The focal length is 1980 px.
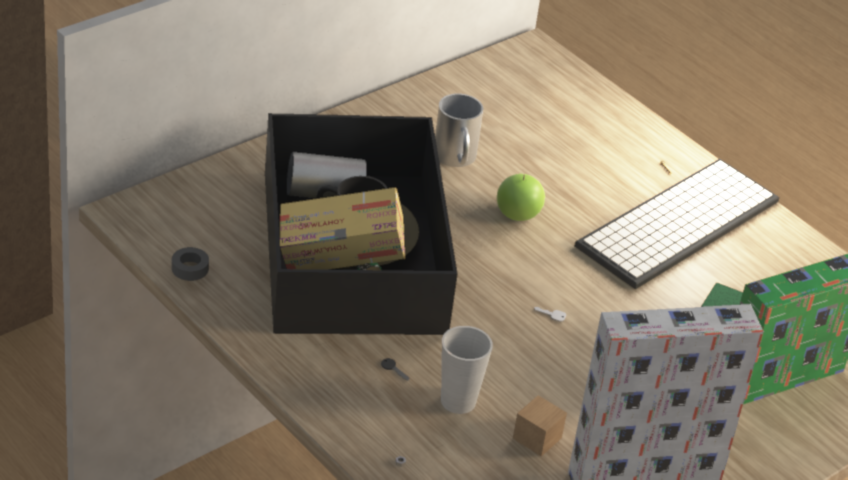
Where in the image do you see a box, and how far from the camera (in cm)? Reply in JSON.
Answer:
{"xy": [342, 230], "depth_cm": 287.4}

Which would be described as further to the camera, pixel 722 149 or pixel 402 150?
pixel 722 149

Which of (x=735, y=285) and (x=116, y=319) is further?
(x=116, y=319)

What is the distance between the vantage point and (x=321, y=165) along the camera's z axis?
306.0 cm

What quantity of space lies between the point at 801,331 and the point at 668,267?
1.038 feet

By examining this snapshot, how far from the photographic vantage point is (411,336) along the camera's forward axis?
9.574 ft

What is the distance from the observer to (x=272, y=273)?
2.933 m

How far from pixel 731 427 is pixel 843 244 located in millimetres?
1793

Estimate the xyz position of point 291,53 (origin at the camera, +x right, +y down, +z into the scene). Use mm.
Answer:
(-216, -303, 3219)

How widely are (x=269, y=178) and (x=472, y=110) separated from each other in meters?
0.395

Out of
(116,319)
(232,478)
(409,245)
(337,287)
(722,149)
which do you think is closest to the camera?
(337,287)

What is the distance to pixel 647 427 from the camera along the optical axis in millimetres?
2626

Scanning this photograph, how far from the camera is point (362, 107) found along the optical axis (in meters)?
3.346

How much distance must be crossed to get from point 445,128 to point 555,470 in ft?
2.297

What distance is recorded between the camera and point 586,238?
3108 millimetres

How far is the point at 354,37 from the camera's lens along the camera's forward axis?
3.299 meters

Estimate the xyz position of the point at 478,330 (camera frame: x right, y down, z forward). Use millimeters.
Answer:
(76, 127, 2773)

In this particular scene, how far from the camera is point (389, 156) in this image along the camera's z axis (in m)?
3.177

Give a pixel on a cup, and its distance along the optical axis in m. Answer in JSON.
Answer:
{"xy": [463, 367], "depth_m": 2.733}
